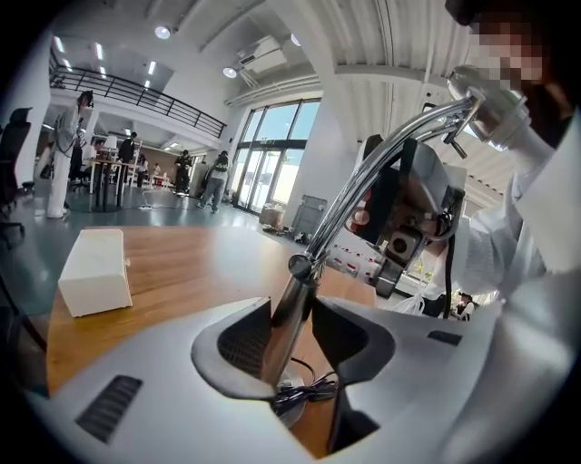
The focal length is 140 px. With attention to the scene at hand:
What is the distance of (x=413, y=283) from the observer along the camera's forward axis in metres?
2.413

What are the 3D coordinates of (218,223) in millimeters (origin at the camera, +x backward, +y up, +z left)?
(-2792, 182, 1578)

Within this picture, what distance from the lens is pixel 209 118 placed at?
450.7 centimetres

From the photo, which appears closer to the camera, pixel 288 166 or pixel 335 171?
pixel 335 171

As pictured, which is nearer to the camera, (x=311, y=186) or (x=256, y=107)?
(x=311, y=186)

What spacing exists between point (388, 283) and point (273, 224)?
3175 millimetres

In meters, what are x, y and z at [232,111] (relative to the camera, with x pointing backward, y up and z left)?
(-5.084, 5.827, 2.792)

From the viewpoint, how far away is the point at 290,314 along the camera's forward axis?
0.096 metres

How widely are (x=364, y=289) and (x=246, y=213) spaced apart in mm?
4756

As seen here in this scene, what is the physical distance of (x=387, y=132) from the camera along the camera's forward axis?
1.959 m

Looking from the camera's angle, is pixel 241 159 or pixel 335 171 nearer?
pixel 335 171

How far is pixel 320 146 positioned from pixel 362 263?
3175 millimetres

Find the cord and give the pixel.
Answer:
(305, 391)

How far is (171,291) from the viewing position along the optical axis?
0.882ft

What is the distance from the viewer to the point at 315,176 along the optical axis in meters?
3.412

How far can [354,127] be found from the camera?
221.4 cm

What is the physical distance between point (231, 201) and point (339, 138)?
454.1 cm

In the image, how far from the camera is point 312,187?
3.448 m
